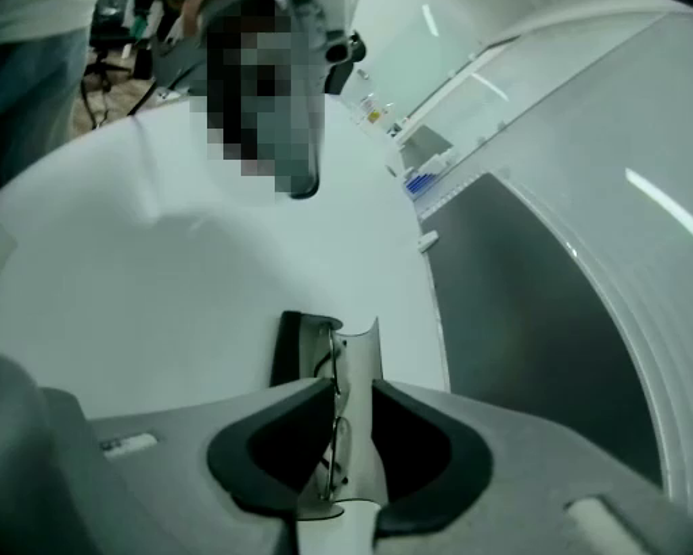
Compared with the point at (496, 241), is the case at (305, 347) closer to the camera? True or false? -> True
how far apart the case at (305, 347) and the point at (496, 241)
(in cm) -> Roughly 36.6 centimeters
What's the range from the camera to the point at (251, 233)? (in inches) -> Roughly 8.5 inches
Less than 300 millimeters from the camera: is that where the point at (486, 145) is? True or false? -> False
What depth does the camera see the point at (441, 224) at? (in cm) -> Roughly 48.8 centimeters
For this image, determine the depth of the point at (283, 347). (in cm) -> Roughly 16.7 centimeters
